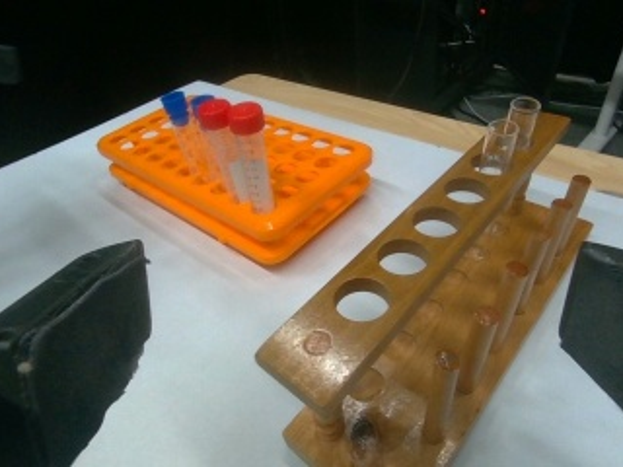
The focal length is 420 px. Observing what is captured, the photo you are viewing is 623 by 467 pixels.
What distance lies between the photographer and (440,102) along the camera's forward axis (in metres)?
1.719

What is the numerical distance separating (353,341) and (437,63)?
164.4 centimetres

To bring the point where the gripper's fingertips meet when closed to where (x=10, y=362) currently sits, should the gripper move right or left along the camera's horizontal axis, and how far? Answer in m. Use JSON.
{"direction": "left", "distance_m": 0.048}

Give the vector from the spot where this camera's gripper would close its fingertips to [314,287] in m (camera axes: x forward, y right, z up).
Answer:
(0.181, -0.007, -0.031)

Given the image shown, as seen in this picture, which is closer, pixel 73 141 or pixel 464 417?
pixel 464 417

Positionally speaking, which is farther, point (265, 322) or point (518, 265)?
point (265, 322)

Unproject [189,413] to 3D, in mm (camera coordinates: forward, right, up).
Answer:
(232, -67, -99)

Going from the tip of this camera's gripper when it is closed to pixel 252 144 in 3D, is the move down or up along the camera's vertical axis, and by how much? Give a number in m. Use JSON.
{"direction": "up", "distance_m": 0.058}

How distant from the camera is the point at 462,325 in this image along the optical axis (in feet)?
0.779

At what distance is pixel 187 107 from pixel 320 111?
29.2 centimetres

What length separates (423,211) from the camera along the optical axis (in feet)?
0.690

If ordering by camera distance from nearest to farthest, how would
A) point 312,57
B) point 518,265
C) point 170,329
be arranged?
point 518,265, point 170,329, point 312,57

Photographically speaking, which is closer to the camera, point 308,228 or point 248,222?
point 248,222

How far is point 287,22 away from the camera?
1.530m

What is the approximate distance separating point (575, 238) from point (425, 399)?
16.1cm

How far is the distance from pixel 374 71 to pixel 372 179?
1.373m

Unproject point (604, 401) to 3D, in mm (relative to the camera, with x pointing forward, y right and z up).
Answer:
(210, 146, -84)

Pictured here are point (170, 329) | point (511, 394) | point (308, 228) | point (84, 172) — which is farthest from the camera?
point (84, 172)

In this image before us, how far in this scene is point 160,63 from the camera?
1.257m

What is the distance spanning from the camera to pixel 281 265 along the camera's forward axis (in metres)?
0.312

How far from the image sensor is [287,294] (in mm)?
291

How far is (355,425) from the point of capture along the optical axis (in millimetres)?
201

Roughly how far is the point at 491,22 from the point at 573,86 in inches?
18.28

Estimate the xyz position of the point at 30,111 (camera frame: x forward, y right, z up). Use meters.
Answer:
(0.937, -0.628, 0.272)

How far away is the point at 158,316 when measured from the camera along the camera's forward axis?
0.945ft

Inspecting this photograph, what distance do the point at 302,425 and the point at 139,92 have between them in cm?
122.2

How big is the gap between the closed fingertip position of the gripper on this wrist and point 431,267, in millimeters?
79
